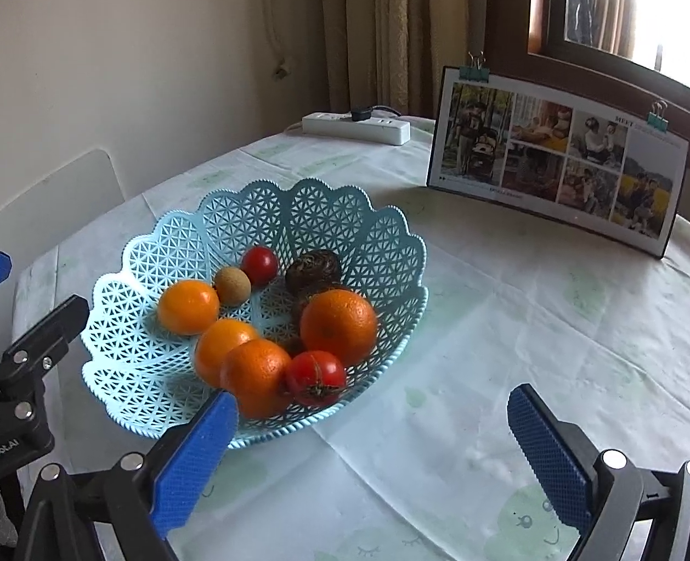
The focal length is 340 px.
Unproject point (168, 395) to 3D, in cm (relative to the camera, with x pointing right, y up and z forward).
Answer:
(-10.5, -6.5, 16.9)

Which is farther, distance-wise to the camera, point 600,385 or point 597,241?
point 597,241

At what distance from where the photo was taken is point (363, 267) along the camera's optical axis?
23.2cm

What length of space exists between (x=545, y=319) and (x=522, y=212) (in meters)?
0.159

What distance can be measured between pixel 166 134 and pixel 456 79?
65.4cm

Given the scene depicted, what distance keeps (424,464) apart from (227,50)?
87.5cm

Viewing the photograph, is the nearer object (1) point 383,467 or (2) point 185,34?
(1) point 383,467

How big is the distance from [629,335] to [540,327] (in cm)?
8.4

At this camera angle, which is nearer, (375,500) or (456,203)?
(375,500)

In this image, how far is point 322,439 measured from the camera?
0.162 m

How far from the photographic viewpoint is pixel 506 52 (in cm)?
59.1

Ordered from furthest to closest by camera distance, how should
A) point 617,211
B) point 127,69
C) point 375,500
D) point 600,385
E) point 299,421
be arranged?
point 127,69
point 617,211
point 600,385
point 375,500
point 299,421

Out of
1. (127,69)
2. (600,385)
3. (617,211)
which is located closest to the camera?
(600,385)

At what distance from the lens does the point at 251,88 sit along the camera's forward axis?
73.1cm

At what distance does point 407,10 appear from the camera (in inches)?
22.40

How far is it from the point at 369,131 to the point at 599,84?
0.523 meters

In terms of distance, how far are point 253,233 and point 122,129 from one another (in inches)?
23.65

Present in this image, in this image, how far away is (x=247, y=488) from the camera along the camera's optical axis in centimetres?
14.3

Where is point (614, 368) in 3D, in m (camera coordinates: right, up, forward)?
(0.183, -0.059, 0.170)

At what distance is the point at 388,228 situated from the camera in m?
0.221

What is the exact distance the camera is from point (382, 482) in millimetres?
142

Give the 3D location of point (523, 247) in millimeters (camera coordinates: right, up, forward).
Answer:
(162, 32, 275)

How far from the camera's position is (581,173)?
275mm
